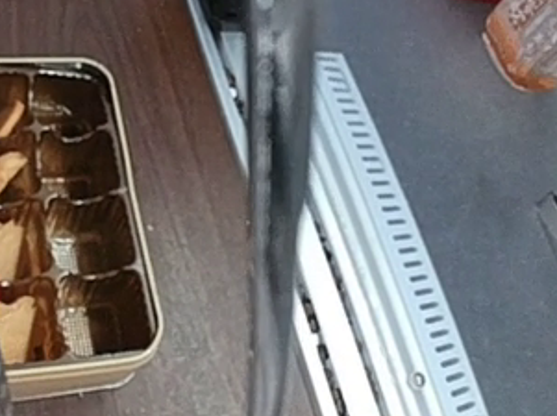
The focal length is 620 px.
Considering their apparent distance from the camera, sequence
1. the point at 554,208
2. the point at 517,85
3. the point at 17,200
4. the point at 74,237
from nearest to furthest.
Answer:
the point at 17,200
the point at 74,237
the point at 554,208
the point at 517,85

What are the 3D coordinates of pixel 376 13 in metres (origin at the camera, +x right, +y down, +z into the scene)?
(0.097, -0.189, 0.586)

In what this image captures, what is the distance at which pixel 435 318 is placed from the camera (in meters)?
0.435

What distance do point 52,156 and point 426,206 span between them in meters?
0.289

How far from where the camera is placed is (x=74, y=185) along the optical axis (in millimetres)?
332

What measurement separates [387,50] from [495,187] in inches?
6.26

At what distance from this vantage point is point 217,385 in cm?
34.9

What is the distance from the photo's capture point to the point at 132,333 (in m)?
0.305

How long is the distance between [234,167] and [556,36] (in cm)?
35.9

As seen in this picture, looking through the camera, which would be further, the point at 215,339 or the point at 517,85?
the point at 517,85

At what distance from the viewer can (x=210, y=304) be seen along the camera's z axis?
14.68 inches

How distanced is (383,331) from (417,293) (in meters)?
0.045

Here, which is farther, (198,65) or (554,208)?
(554,208)

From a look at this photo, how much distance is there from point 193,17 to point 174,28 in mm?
23

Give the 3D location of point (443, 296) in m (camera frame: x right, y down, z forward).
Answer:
(0.122, 0.065, 0.447)

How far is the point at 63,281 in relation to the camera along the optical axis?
11.72 inches

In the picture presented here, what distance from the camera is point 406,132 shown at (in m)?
0.516

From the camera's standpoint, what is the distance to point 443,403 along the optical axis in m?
0.404

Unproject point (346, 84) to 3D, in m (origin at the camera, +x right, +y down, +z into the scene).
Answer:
(0.058, -0.104, 0.516)

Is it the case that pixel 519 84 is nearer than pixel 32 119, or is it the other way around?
pixel 32 119

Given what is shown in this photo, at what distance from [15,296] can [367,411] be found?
0.738ft

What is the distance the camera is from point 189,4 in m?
0.491

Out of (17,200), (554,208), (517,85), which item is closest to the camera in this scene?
(17,200)
